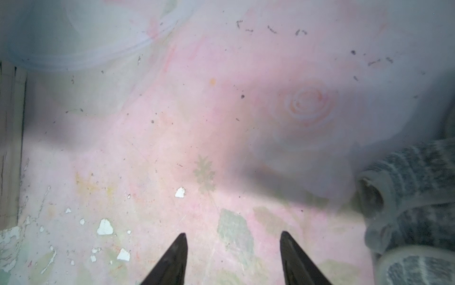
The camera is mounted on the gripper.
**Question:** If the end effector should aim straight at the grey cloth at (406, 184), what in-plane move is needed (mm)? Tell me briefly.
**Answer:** The offset is 127 millimeters to the right and 14 millimeters up.

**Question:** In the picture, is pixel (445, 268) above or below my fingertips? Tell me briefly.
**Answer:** In the picture, pixel (445, 268) is below the fingertips.

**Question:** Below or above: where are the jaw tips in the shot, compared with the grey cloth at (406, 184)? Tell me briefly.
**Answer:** The jaw tips appear below the grey cloth at (406, 184) in the shot.

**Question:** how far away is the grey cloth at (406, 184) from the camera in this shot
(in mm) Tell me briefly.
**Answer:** Somewhere near 113 millimeters.

